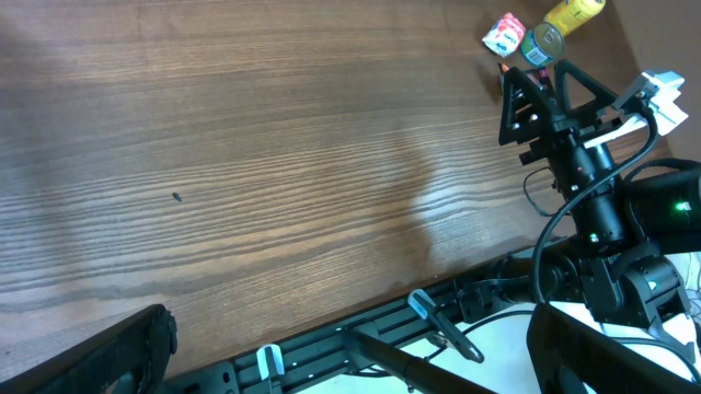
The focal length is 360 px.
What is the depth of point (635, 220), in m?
0.320
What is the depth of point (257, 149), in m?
0.466
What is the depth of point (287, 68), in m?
0.502
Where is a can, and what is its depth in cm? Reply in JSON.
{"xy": [543, 42], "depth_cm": 64.4}
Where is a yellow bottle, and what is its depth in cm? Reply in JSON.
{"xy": [573, 20], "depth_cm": 65.7}
